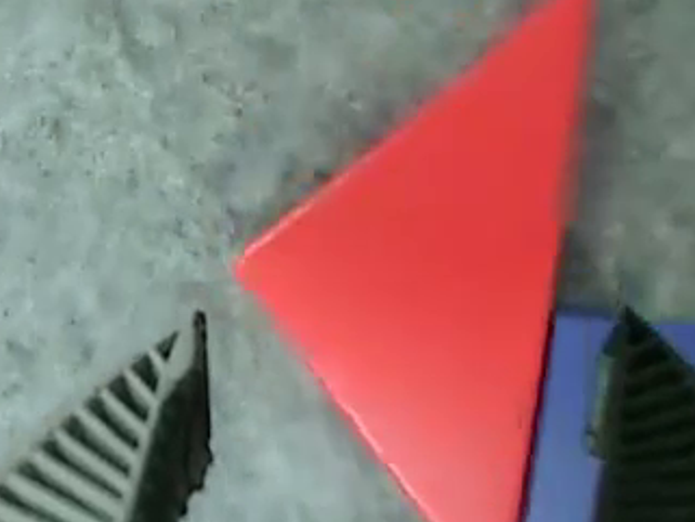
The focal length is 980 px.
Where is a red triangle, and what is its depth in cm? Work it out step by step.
Position in the image: (408, 280)
Edges: (253, 244), (553, 292)
Span in pixels = sqrt((553 - 253)**2 + (292 - 244)**2) = 304 px
Actual span ~ 4.6 cm
Depth = focal length * actual span / span in pixels = 980 * 4.6 / 304 = 14.8 cm
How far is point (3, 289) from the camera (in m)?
0.163
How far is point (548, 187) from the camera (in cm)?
14.4
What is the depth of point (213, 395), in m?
0.161
